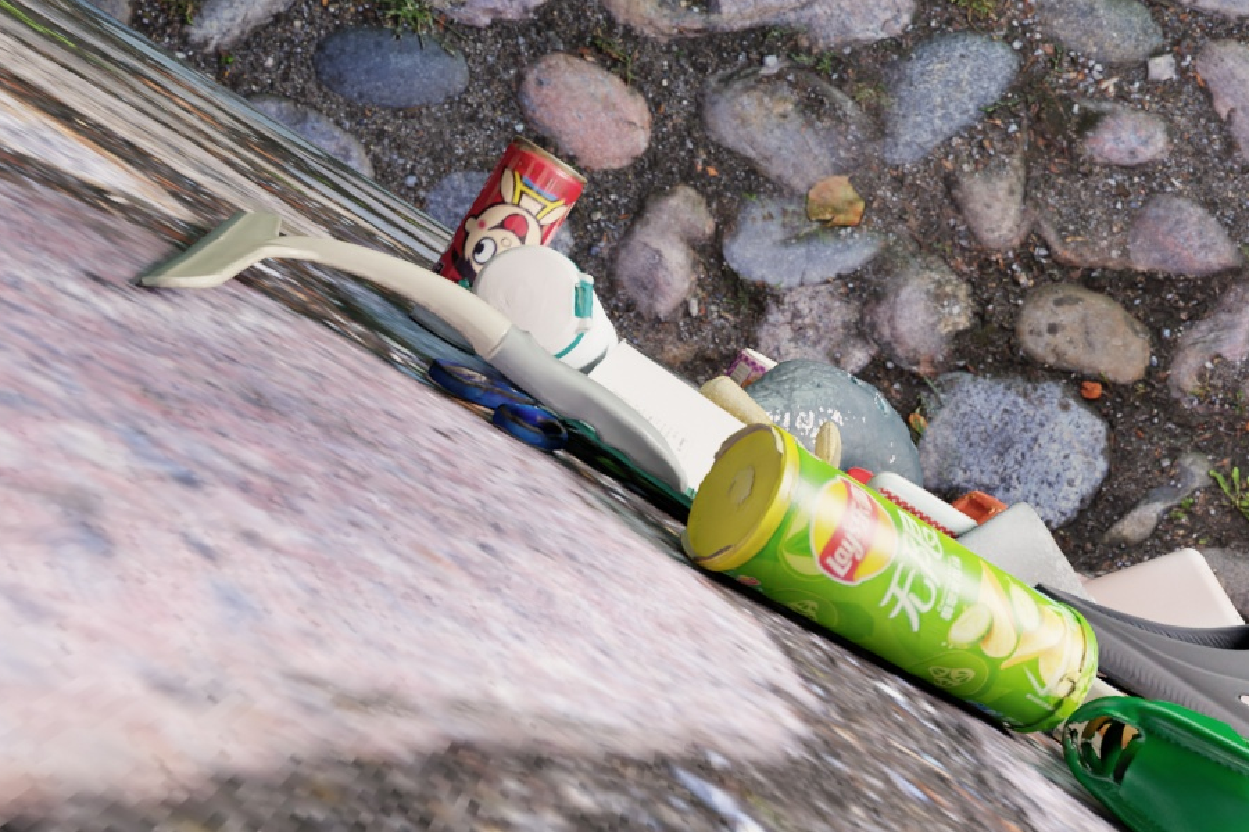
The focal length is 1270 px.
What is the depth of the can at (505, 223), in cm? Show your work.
Opposite edges: (553, 156), (439, 336)
Real size across the view ~ 13.6 cm
Size in pixels = sqrt((553 - 439)**2 + (336 - 156)**2) = 213 px
Distance = focal length * real size / size in pixels = 1270 * 13.6 / 213 = 81.1 cm
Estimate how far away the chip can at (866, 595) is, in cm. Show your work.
Opposite edges: (701, 481), (1093, 682)
Real size across the view ~ 21.2 cm
Size in pixels = sqrt((1093 - 701)**2 + (682 - 481)**2) = 441 px
Distance = focal length * real size / size in pixels = 1270 * 21.2 / 441 = 61.1 cm
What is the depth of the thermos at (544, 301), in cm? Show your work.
Opposite edges: (495, 257), (610, 349)
Real size across the view ~ 8.7 cm
Size in pixels = sqrt((610 - 495)**2 + (349 - 257)**2) = 147 px
Distance = focal length * real size / size in pixels = 1270 * 8.7 / 147 = 75.2 cm
